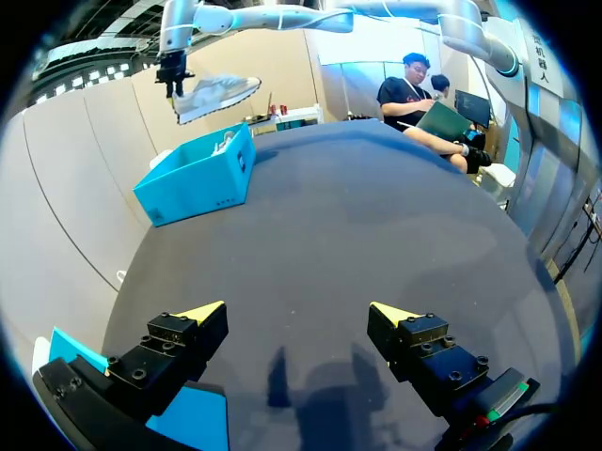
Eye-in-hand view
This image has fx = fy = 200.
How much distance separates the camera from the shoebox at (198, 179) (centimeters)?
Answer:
41.0 centimeters
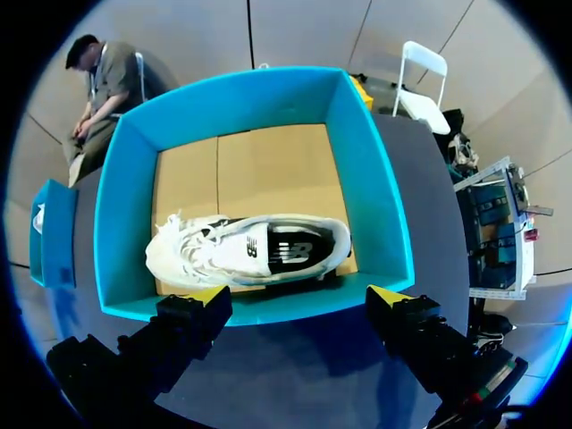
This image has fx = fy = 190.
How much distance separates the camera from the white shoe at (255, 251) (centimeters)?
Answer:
17.7 centimeters
